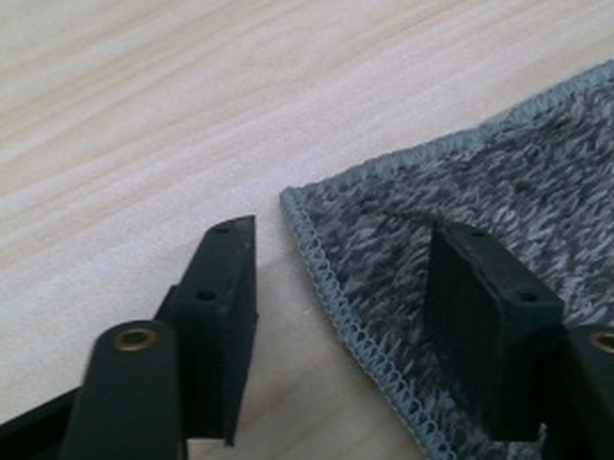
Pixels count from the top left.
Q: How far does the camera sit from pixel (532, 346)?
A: Roughly 6.8 centimeters.
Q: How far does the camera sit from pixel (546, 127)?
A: Roughly 13.0 centimeters.
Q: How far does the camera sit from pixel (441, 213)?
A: Roughly 10.4 centimeters.
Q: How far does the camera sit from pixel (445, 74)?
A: Roughly 13.6 centimeters.
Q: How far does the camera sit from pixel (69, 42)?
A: Roughly 13.8 centimeters.
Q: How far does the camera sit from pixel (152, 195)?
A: Roughly 12.2 centimeters.
